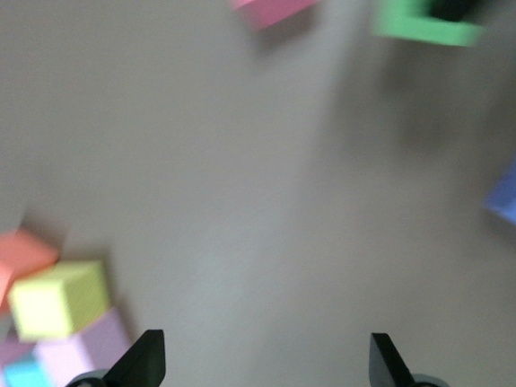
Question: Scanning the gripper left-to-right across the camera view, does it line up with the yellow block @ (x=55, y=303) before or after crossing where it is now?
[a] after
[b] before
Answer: [b] before

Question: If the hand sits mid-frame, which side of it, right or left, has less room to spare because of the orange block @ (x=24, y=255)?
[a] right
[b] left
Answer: [b] left

